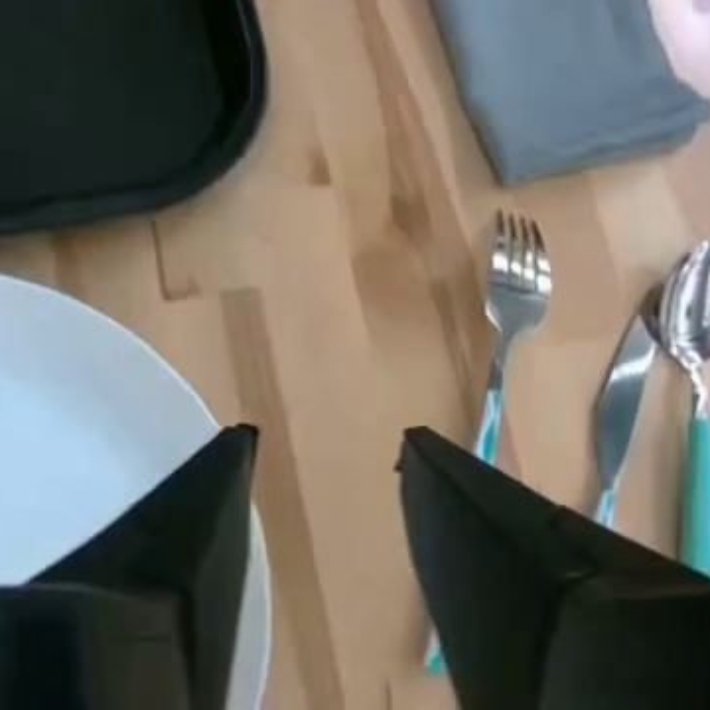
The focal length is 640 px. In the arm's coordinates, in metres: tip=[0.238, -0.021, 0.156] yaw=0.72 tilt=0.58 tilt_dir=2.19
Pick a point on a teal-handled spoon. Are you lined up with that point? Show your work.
Teal-handled spoon: at (695, 314)
Spot straight below the gripper: (274, 477)
Error right in the image ≈ 0.205 m
Error up in the image ≈ 0.079 m
Image right, in the arm's axes = (cos(yaw), sin(yaw)) = (cos(0.72), sin(0.72)) = (0.752, 0.659)
Image up, in the arm's axes = (-sin(yaw), cos(yaw)) = (-0.659, 0.752)
Move = error right * image right + error up * image up = 0.205 * (0.752, 0.659) + 0.079 * (-0.659, 0.752) = (0.102, 0.195) m
Goal = tip + move = (0.238, -0.021) + (0.102, 0.195) = (0.340, 0.174) m
Length of the move = sqrt(0.102^2 + 0.195^2) = 0.220 m
Lined up (within 0.02 m)? 0.220 >= 0.02, so no
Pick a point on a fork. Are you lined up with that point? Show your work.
Fork: at (515, 296)
Spot straight below the gripper: (274, 477)
Error right in the image ≈ 0.114 m
Error up in the image ≈ 0.085 m
Image right, in the arm's axes = (cos(yaw), sin(yaw)) = (cos(0.72), sin(0.72)) = (0.752, 0.659)
Image up, in the arm's axes = (-sin(yaw), cos(yaw)) = (-0.659, 0.752)
Move = error right * image right + error up * image up = 0.114 * (0.752, 0.659) + 0.085 * (-0.659, 0.752) = (0.030, 0.139) m
Goal = tip + move = (0.238, -0.021) + (0.030, 0.139) = (0.268, 0.118) m
Length of the move = sqrt(0.030^2 + 0.139^2) = 0.142 m
Lined up (within 0.02 m)? 0.142 >= 0.02, so no
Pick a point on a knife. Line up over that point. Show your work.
Knife: at (622, 395)
Spot straight below the gripper: (274, 477)
Error right in the image ≈ 0.166 m
Error up in the image ≈ 0.039 m
Image right, in the arm's axes = (cos(yaw), sin(yaw)) = (cos(0.72), sin(0.72)) = (0.752, 0.659)
Image up, in the arm's axes = (-sin(yaw), cos(yaw)) = (-0.659, 0.752)
Move = error right * image right + error up * image up = 0.166 * (0.752, 0.659) + 0.039 * (-0.659, 0.752) = (0.099, 0.139) m
Goal = tip + move = (0.238, -0.021) + (0.099, 0.139) = (0.337, 0.118) m
Length of the move = sqrt(0.099^2 + 0.139^2) = 0.171 m
Lined up before the move (within 0.02 m)? 0.171 >= 0.02, so no
